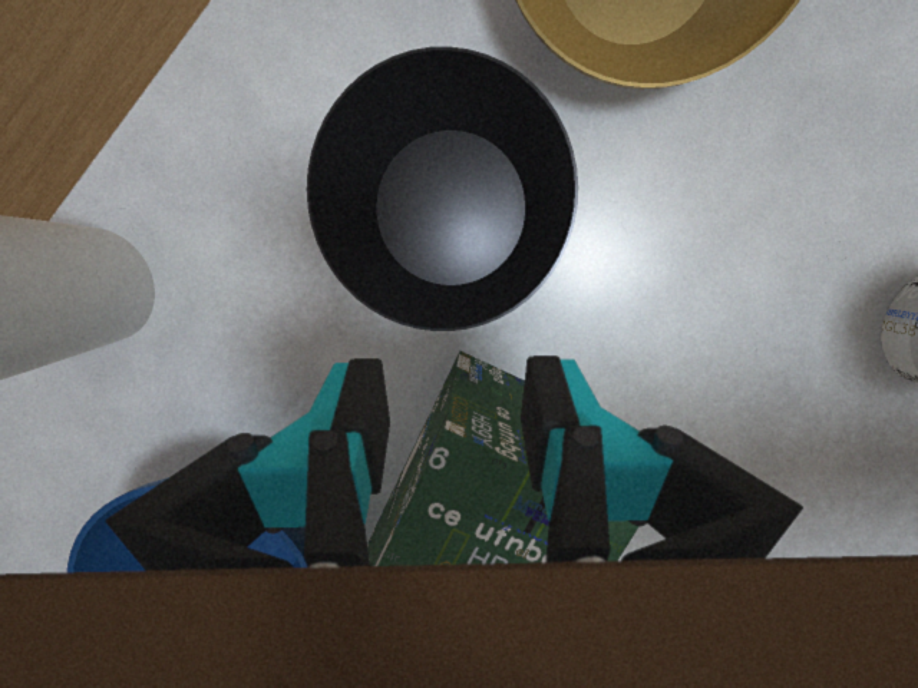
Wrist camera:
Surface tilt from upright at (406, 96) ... 13 degrees
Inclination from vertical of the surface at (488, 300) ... 13 degrees
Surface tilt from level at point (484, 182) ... 0 degrees
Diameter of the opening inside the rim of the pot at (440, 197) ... 4.2 inches
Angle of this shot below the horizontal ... 78 degrees
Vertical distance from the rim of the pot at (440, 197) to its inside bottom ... 2.4 inches
